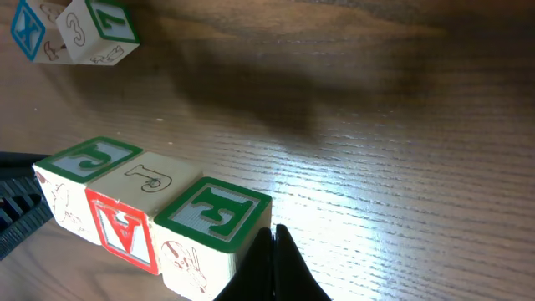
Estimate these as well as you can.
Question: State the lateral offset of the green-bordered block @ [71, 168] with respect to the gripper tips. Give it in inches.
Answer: Left: 3 inches.

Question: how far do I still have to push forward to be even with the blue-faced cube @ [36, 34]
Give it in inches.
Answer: 5 inches.

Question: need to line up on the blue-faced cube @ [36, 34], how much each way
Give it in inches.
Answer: Left: 6 inches, then up: 3 inches.

